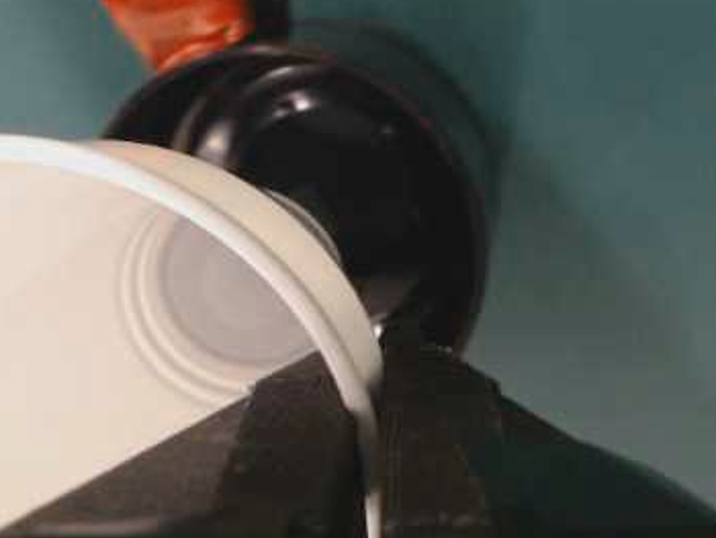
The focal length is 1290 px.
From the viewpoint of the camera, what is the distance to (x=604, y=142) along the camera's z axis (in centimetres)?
27.4

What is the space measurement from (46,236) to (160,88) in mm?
78

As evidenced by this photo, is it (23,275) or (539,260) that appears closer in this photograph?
(23,275)

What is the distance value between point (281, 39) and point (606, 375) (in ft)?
0.364

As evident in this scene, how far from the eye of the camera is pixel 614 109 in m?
0.272

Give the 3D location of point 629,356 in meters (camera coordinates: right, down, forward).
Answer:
(0.061, 0.020, 0.284)

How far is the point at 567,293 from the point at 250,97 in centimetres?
8.4

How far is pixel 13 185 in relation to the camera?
0.143 metres

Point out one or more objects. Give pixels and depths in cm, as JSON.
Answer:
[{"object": "cup", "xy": [13, 354], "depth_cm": 15.5}, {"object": "holder", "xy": [348, 160], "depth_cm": 25.5}]

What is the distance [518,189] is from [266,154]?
2.28 inches

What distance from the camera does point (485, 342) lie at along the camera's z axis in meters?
0.288

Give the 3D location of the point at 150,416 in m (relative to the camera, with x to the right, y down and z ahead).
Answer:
(-0.026, 0.019, 0.163)

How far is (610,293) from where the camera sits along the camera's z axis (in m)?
0.281

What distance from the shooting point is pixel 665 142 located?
0.891ft

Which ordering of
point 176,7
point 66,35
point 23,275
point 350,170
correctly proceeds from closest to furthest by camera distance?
point 23,275 → point 176,7 → point 350,170 → point 66,35

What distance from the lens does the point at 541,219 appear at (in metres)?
0.280

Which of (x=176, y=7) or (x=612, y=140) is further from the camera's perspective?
(x=612, y=140)

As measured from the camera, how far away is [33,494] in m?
0.154
